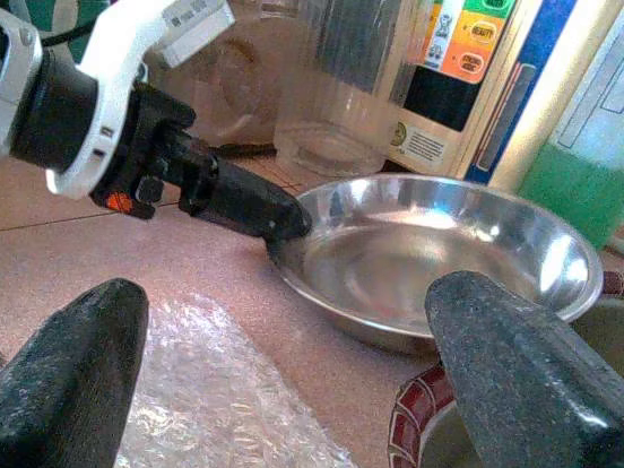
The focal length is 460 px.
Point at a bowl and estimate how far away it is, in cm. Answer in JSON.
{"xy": [433, 248], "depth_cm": 28.7}
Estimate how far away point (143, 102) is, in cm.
19.0
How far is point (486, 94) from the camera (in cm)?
30.3
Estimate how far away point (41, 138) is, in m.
0.17
